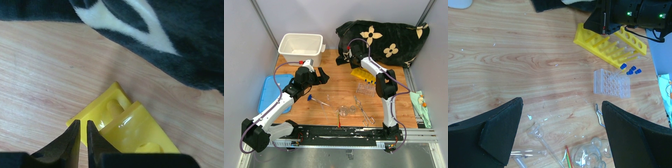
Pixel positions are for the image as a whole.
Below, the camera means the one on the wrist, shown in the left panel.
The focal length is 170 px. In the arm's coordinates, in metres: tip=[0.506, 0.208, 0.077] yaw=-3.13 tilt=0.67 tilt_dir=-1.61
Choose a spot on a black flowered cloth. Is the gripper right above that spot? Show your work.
Black flowered cloth: at (169, 38)
Spot straight below the gripper: (83, 112)
Offset right in the image ≈ 0.059 m
Offset up in the image ≈ 0.068 m
Image right, in the arm's axes = (cos(yaw), sin(yaw)) = (cos(-3.13), sin(-3.13)) = (-1.000, -0.012)
Image up, in the arm's axes = (-sin(yaw), cos(yaw)) = (0.012, -1.000)
Move = offset right × image right + offset up × image up = 0.059 × (-1.000, -0.012) + 0.068 × (0.012, -1.000) = (-0.058, -0.069) m
Target = tip + move = (0.506, 0.208) + (-0.058, -0.069) = (0.448, 0.139) m
Length of the move = √((-0.058)² + (-0.069)²) = 0.090 m
Lined up (within 0.02 m)? 0.090 ≥ 0.02, so no
